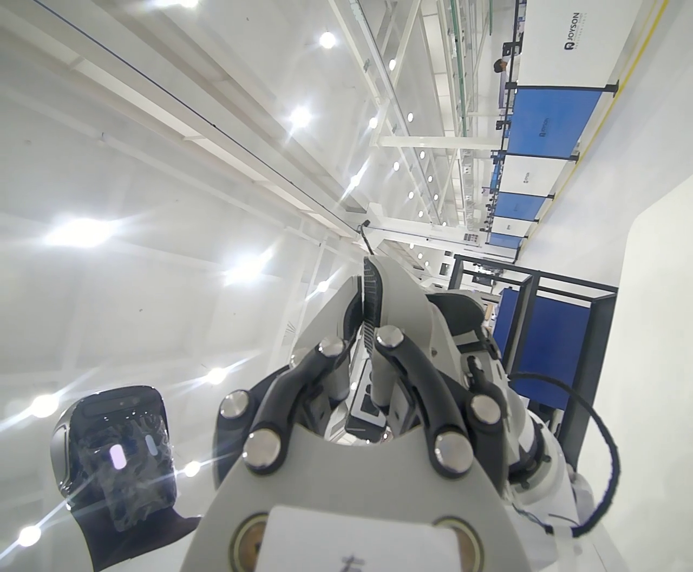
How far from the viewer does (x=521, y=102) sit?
9.886 ft

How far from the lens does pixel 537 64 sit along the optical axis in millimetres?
2598

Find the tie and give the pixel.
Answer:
(366, 238)

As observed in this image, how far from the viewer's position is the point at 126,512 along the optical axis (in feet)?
1.085

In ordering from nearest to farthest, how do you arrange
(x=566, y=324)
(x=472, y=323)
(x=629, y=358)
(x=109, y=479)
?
(x=472, y=323) < (x=109, y=479) < (x=629, y=358) < (x=566, y=324)

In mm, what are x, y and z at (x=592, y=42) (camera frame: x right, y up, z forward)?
(2378, 2278, 2198)

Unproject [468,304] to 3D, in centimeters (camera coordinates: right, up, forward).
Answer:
(8.3, -1.8, 17.7)

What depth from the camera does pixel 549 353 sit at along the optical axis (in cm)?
137.9

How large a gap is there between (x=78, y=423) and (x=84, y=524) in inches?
5.82

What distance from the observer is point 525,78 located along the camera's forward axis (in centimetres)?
280.6

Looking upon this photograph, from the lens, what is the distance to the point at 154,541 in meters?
0.325

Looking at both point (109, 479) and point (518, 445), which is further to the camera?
point (109, 479)

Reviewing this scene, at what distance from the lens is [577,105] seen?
110.04 inches

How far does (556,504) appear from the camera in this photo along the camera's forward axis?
0.186 m

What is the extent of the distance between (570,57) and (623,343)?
3537mm

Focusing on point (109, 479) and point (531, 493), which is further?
point (109, 479)

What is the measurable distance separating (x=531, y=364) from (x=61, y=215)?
407.9cm

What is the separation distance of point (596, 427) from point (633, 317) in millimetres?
229
